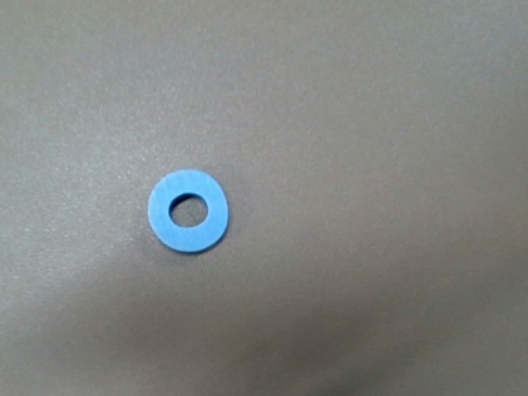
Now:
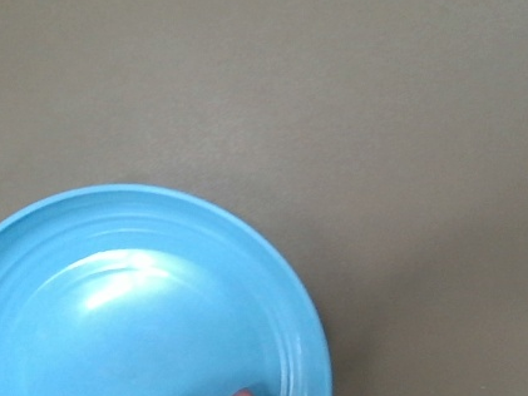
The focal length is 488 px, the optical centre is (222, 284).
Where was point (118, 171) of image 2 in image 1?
out of view
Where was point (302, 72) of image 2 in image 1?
out of view
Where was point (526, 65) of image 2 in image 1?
out of view
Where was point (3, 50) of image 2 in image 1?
out of view
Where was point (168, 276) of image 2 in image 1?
out of view
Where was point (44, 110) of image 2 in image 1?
out of view
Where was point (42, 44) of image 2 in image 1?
out of view
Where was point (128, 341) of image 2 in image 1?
out of view
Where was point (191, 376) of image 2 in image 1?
out of view
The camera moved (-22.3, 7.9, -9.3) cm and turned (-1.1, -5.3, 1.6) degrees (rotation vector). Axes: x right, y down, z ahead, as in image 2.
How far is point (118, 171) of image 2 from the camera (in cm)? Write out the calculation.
In image 1: out of view, so can't triangulate
Estimated depth ≈ 25.0 cm
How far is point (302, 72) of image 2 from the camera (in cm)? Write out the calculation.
In image 1: out of view, so can't triangulate
Estimated depth ≈ 24.7 cm
